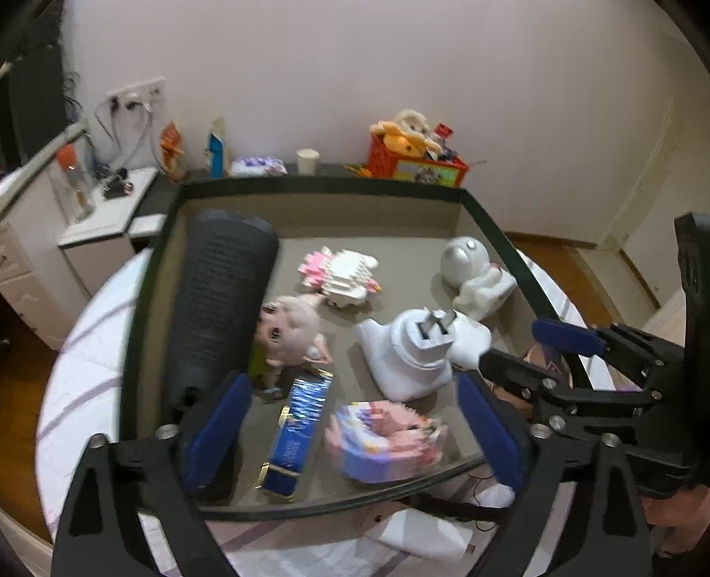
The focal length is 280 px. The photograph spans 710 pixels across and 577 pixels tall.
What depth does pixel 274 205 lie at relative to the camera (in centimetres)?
23.1

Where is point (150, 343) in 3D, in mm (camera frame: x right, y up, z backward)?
(-118, -31, -129)

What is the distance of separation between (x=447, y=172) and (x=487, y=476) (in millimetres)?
972

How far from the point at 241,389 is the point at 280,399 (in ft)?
0.207

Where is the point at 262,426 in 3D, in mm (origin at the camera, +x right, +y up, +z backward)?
(-54, -80, -142)

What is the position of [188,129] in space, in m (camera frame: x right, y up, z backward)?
(-0.582, 0.566, -0.748)

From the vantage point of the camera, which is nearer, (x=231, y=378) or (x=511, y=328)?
(x=231, y=378)

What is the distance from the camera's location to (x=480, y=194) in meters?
1.339

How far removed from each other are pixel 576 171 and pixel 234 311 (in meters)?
2.091

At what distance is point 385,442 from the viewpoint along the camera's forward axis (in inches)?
4.78

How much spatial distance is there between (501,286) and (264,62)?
95.9 cm

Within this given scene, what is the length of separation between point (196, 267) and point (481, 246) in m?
0.202

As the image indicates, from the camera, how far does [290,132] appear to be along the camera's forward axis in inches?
35.10

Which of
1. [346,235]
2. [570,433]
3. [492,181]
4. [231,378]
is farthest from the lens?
[492,181]

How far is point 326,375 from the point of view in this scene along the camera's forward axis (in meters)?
0.158

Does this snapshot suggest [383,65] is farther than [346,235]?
Yes

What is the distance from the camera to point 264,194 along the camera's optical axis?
0.222 m

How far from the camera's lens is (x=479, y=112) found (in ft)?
3.140

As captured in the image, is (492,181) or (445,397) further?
(492,181)

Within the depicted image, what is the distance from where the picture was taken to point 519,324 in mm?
208

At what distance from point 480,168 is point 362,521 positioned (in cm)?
144.6

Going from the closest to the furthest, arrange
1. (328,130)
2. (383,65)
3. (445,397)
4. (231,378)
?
(231,378) → (445,397) → (383,65) → (328,130)

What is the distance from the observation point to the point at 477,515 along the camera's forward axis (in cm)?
11.6
